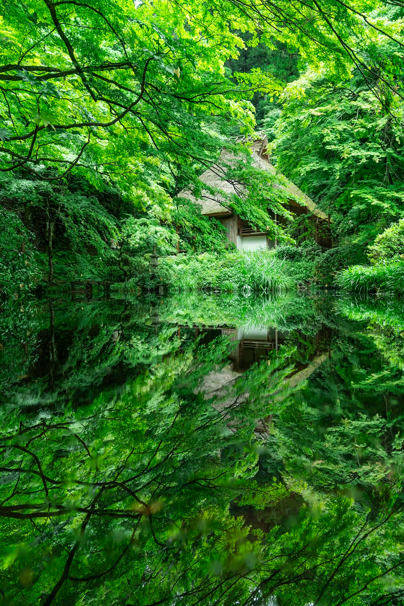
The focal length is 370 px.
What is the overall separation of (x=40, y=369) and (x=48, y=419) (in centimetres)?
95

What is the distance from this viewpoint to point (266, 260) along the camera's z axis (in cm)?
1173

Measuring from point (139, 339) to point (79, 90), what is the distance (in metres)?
4.09

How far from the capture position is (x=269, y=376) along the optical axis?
2211 mm

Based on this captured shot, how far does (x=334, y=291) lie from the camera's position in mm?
12062

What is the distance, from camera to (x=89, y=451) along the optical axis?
119 centimetres

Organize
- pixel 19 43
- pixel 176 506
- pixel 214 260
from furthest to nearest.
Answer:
1. pixel 214 260
2. pixel 19 43
3. pixel 176 506

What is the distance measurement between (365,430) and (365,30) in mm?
4759

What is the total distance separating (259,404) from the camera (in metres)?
1.67

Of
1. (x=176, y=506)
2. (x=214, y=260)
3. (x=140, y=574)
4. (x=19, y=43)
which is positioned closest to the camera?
(x=140, y=574)

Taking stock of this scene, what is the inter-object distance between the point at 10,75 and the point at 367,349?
4.39 meters

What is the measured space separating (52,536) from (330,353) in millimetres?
2303

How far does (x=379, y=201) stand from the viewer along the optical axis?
11.3m

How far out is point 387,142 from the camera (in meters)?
12.2

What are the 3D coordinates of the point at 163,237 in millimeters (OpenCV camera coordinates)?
(-1237, -2101, 11836)

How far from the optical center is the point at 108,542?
77 cm

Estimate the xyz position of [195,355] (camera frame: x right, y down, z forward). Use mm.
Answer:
(-47, 400, 2799)

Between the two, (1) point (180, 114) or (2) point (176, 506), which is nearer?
(2) point (176, 506)

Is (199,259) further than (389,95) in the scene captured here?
Yes

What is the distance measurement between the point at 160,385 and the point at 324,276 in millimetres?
12510

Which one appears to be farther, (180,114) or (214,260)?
(214,260)

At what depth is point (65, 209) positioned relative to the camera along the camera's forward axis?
10039mm

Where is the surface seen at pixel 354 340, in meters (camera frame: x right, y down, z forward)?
(1.32, 0.32, 3.18)
